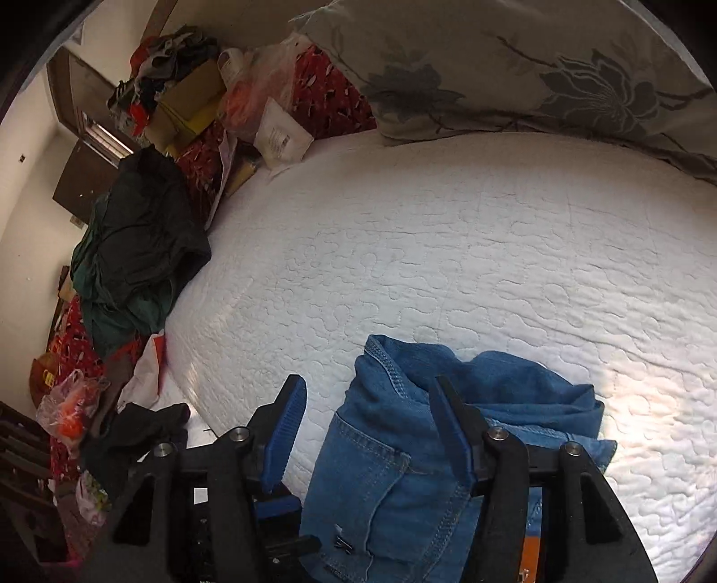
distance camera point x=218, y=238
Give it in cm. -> Approximately 57.2 cm.
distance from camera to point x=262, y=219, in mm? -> Approximately 481 mm.
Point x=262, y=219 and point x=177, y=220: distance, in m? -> Approximately 0.263 m.
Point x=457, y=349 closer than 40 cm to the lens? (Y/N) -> Y.
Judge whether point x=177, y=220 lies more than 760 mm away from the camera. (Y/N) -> N.
